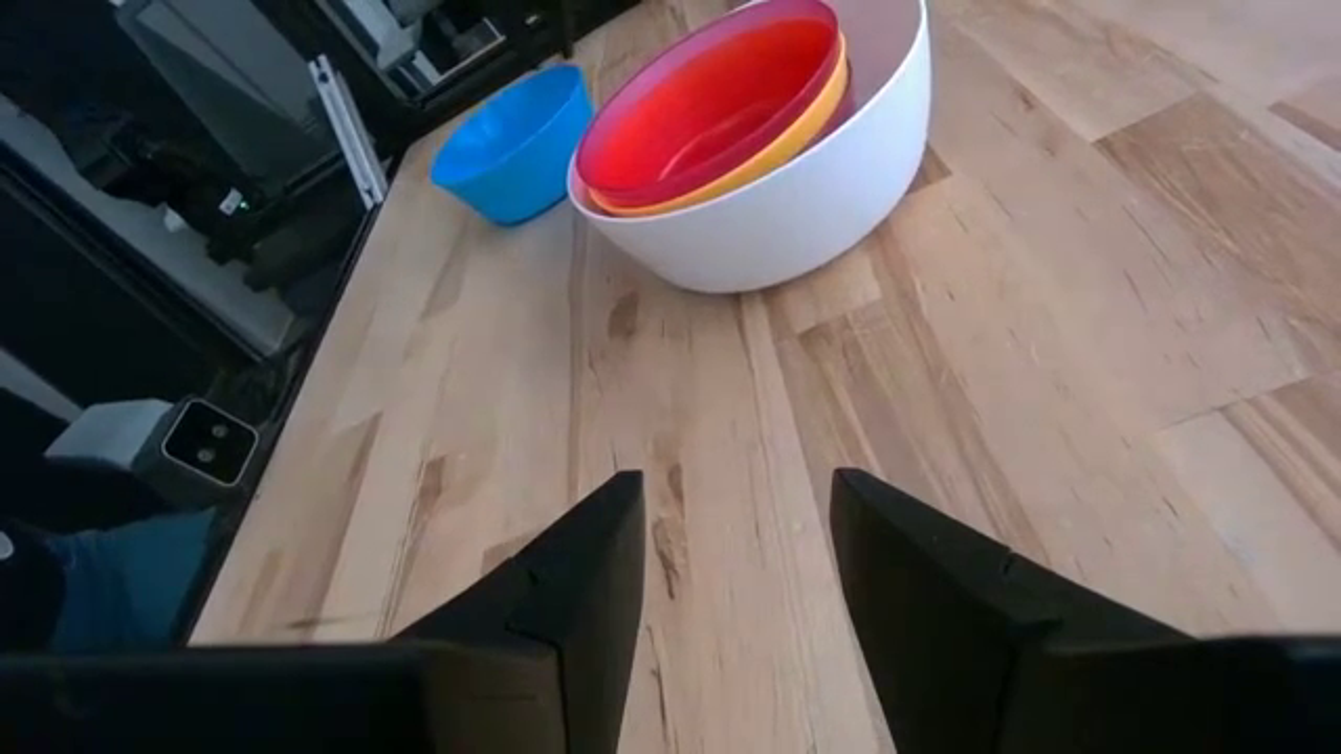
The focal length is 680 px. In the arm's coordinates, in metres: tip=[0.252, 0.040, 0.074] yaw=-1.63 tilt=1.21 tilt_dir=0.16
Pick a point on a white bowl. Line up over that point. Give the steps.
White bowl: at (757, 237)
Where the gripper would land: (905, 692)
Offset right in the picture ≈ -0.008 m
Offset up in the picture ≈ 0.152 m
Picture right, in the arm's axes = (cos(yaw), sin(yaw)) = (cos(-1.63), sin(-1.63)) = (-0.059, -0.998)
Picture up, in the arm's axes = (-sin(yaw), cos(yaw)) = (0.998, -0.059)
Move = offset right × picture right + offset up × picture up = -0.008 × (-0.059, -0.998) + 0.152 × (0.998, -0.059) = (0.152, -0.001) m
Goal = tip + move = (0.252, 0.040) + (0.152, -0.001) = (0.404, 0.039) m
Distance to move = √(0.152² + (-0.001)²) = 0.152 m
Lined up before moving (within 0.02 m)? 0.152 ≥ 0.02, so no
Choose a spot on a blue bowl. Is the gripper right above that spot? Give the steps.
Blue bowl: at (499, 164)
Where the gripper would land: (905, 692)
Offset right in the picture ≈ -0.151 m
Offset up in the picture ≈ 0.310 m
Picture right, in the arm's axes = (cos(yaw), sin(yaw)) = (cos(-1.63), sin(-1.63)) = (-0.059, -0.998)
Picture up, in the arm's axes = (-sin(yaw), cos(yaw)) = (0.998, -0.059)
Move = offset right × picture right + offset up × picture up = -0.151 × (-0.059, -0.998) + 0.310 × (0.998, -0.059) = (0.318, 0.132) m
Goal = tip + move = (0.252, 0.040) + (0.318, 0.132) = (0.570, 0.172) m
Distance to move = √(0.318² + 0.132²) = 0.344 m
Lined up (within 0.02 m)? 0.344 ≥ 0.02, so no
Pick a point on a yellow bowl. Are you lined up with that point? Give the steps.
Yellow bowl: at (793, 139)
Where the gripper would land: (905, 692)
Offset right in the picture ≈ 0.017 m, ignoring height (the point only appears left of the landing spot because of the viewpoint)
Offset up in the picture ≈ 0.162 m
Picture right, in the arm's axes = (cos(yaw), sin(yaw)) = (cos(-1.63), sin(-1.63)) = (-0.059, -0.998)
Picture up, in the arm's axes = (-sin(yaw), cos(yaw)) = (0.998, -0.059)
Move = offset right × picture right + offset up × picture up = 0.017 × (-0.059, -0.998) + 0.162 × (0.998, -0.059) = (0.161, -0.027) m
Goal = tip + move = (0.252, 0.040) + (0.161, -0.027) = (0.413, 0.013) m
Distance to move = √(0.161² + (-0.027)²) = 0.163 m
Lined up (within 0.02 m)? 0.163 ≥ 0.02, so no
